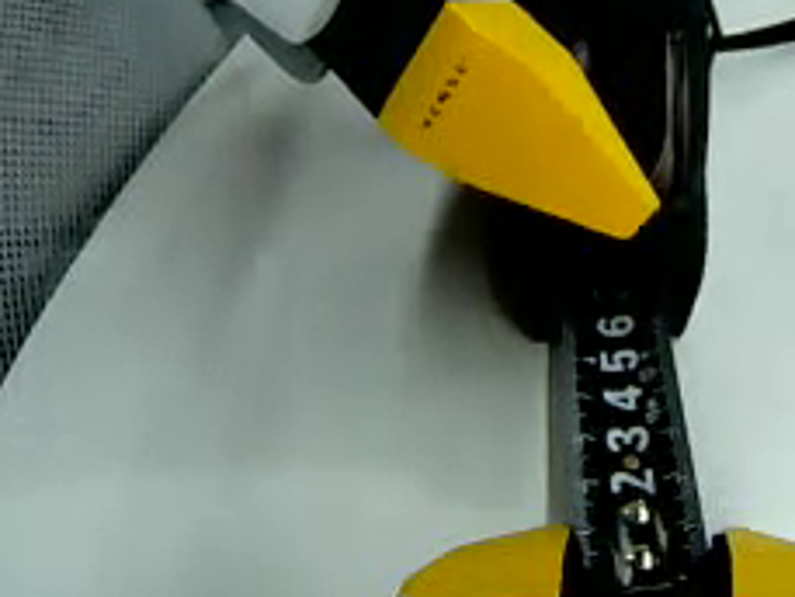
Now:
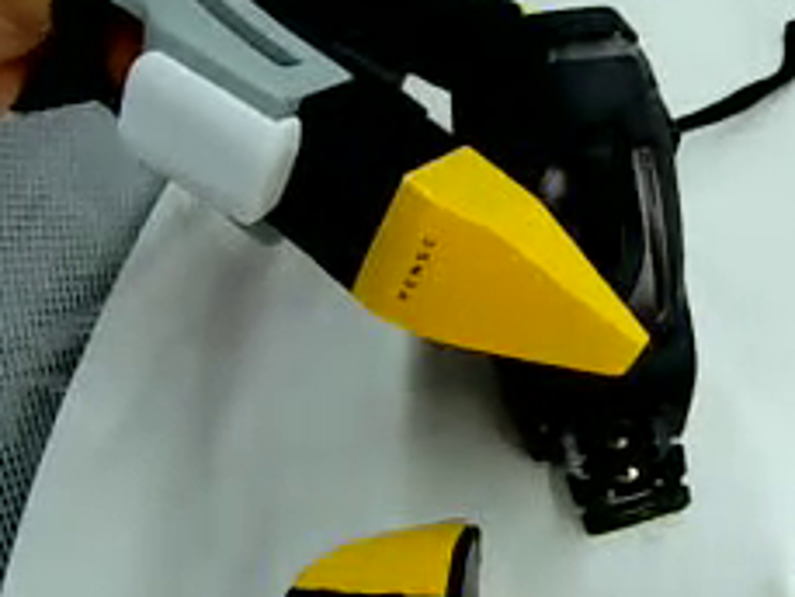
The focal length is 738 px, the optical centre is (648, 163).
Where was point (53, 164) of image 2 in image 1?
[117, 23]
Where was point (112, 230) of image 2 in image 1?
[165, 93]
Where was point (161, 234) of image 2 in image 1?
[212, 96]
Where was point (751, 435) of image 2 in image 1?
[752, 348]
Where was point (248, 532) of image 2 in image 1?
[234, 374]
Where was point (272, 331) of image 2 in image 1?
[300, 191]
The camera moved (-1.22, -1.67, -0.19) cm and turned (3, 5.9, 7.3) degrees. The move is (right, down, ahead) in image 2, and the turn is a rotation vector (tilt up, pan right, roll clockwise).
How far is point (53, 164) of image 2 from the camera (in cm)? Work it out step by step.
Same point in image 1: (117, 23)
Lens distortion: too large to triangulate
Estimated depth ~ 22.5 cm
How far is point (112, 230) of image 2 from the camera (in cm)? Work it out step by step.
Same point in image 1: (165, 93)
Lens distortion: too large to triangulate
Estimated depth ~ 25.0 cm
